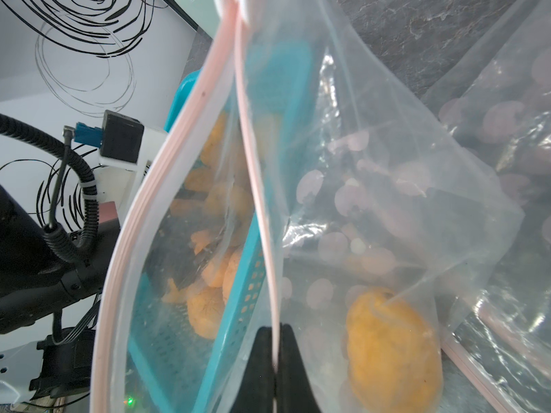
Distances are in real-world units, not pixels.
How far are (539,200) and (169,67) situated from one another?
810 mm

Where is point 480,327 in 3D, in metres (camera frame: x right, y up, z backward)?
(0.152, -0.083, -0.172)

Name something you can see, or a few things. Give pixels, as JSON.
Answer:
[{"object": "bag", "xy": [393, 351]}]

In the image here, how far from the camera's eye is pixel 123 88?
611mm

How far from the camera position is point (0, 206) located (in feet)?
0.451

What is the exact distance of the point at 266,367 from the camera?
7.1 cm

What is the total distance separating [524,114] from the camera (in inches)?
7.11

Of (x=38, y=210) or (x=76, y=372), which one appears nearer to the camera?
(x=76, y=372)

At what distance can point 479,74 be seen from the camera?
0.205 m

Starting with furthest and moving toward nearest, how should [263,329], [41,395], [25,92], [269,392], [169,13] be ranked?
1. [169,13]
2. [25,92]
3. [41,395]
4. [263,329]
5. [269,392]

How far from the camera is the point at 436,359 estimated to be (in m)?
0.171

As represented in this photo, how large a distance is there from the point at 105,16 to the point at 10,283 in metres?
0.668

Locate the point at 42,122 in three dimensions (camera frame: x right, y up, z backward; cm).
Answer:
(-53.1, 17.9, -51.9)

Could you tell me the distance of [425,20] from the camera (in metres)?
0.252

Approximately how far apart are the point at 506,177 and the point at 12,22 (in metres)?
0.833

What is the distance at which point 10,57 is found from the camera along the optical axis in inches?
18.49

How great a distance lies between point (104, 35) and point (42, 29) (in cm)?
11.5
